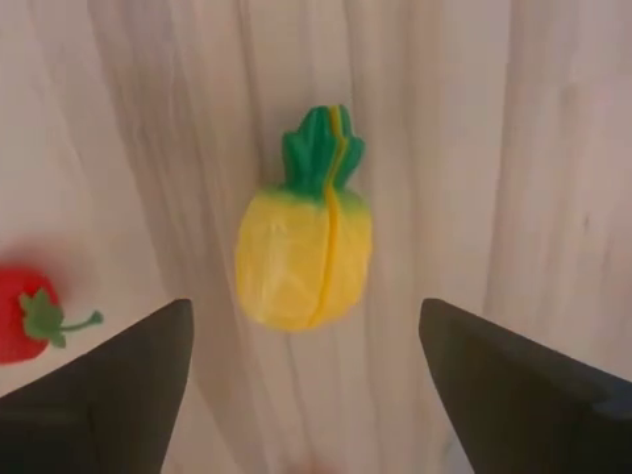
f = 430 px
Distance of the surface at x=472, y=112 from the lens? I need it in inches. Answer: 7 inches from the camera.
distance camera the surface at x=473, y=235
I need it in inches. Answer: Somewhere near 8 inches.
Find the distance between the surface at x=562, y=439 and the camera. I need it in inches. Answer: Roughly 3 inches.
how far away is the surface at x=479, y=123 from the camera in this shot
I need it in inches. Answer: 7 inches.
